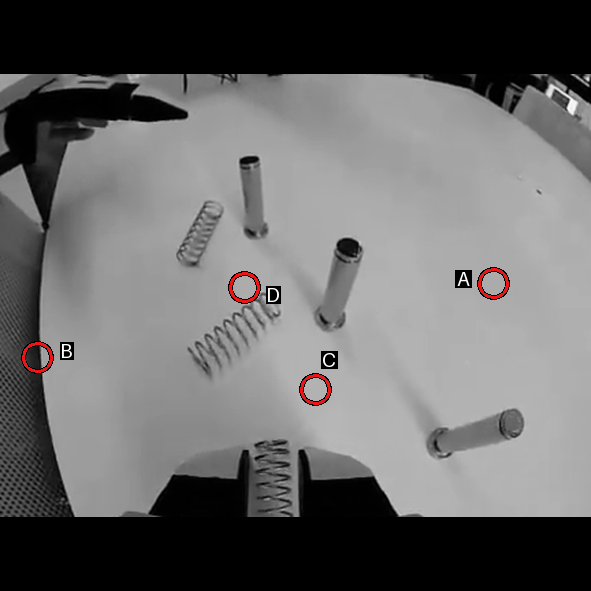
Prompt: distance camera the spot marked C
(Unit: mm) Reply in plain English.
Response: Along the camera's viewing axis, the spot marked C is 136 mm out.

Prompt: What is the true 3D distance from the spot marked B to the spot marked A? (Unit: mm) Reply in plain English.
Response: The real-world distance between the spot marked B and the spot marked A is approximately 343 mm.

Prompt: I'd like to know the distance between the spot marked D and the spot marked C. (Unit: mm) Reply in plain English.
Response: The Euclidean distance from the spot marked D to the spot marked C measures 71 mm.

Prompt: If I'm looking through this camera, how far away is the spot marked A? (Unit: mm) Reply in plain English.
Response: From where the picture was taken, the spot marked A is about 182 mm away.

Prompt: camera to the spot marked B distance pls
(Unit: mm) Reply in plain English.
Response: The distance from the camera to the spot marked B comes out to 145 mm.

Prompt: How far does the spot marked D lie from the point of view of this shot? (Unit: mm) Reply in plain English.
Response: The camera sees the spot marked D at a depth of 168 mm.

